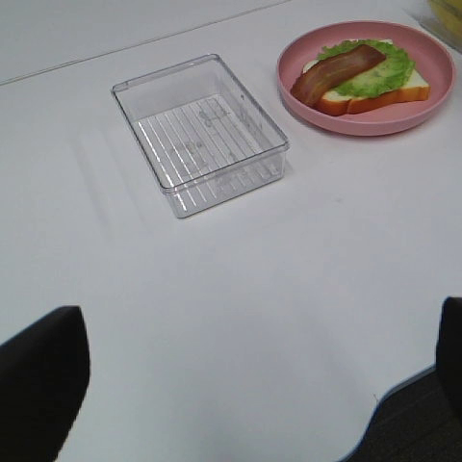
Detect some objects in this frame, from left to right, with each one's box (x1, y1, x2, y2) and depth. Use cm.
clear plastic basket: [113, 55, 289, 218], 54.4 cm
pink plate: [277, 21, 455, 136], 58.5 cm
bacon strip: [291, 44, 386, 107], 55.4 cm
bread slice: [316, 69, 430, 116], 54.5 cm
green lettuce leaf: [318, 39, 415, 98], 56.1 cm

